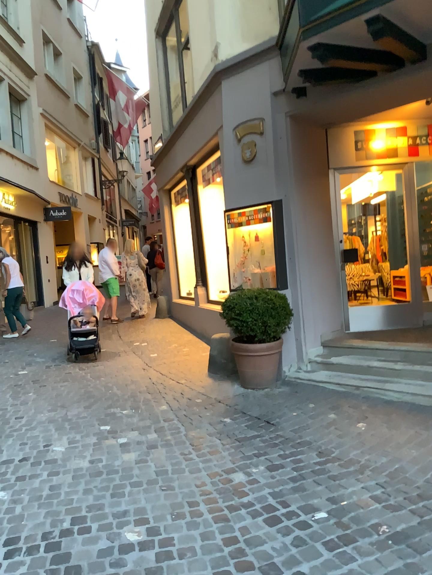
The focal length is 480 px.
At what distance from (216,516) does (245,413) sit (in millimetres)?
1632

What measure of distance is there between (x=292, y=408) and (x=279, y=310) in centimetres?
100

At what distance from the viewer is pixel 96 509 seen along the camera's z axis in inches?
103

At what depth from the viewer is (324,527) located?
7.80ft

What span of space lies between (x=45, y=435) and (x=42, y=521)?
1.28 metres

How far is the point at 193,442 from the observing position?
11.6 ft

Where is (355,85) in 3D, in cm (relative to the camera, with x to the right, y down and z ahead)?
(130, -182, 443)

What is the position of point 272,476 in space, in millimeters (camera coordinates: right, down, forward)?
(352, 1202, 2945)

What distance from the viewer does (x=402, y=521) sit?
240 cm

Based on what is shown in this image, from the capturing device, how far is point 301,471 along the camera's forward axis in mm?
2984

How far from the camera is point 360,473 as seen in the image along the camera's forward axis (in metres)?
2.92

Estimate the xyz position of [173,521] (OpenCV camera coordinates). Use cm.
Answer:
(-22, 125, 249)

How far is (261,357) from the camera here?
4.73 meters

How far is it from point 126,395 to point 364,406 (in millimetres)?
2270

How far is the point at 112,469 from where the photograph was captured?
3.12 metres

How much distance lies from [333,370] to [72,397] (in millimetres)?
2639

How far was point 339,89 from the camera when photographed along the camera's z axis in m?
4.52
